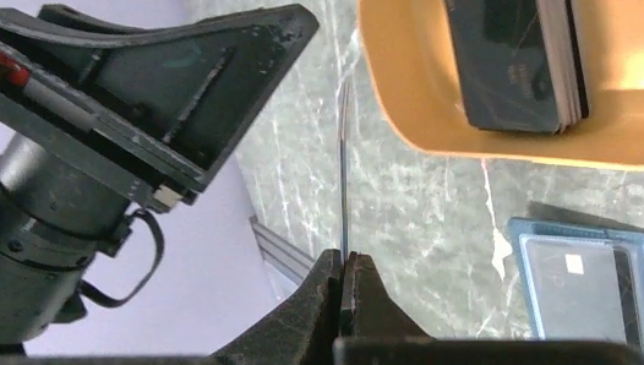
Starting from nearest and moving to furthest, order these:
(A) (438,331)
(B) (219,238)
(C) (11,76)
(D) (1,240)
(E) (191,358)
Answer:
(E) (191,358) < (C) (11,76) < (D) (1,240) < (A) (438,331) < (B) (219,238)

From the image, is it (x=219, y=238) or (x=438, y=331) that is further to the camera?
(x=219, y=238)

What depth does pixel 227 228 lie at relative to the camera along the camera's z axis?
2.668 ft

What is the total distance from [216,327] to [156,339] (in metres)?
0.089

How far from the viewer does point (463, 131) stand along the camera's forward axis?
0.282 metres

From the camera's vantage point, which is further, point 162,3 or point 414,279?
point 162,3

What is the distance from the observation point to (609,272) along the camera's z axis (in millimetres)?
245

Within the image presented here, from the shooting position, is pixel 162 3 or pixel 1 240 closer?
pixel 1 240

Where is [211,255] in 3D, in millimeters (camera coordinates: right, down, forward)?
(-163, 109, 808)

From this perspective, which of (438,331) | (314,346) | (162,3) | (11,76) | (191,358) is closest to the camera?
(191,358)

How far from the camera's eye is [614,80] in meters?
0.217

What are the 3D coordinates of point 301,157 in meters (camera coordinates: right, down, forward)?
(-0.020, -0.026, 0.562)

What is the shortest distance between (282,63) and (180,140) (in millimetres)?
52

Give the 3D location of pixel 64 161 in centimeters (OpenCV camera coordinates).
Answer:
(-10.2, -0.8, 22.2)

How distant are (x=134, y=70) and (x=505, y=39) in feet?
0.500

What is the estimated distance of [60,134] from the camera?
210 millimetres

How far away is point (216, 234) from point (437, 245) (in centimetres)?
47.9

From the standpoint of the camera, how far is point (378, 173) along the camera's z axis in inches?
16.90

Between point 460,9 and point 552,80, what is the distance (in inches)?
2.21

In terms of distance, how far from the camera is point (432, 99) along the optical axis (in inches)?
12.04

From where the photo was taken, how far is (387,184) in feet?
1.397

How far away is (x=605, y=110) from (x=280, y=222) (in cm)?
53.3

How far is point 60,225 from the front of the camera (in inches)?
9.31
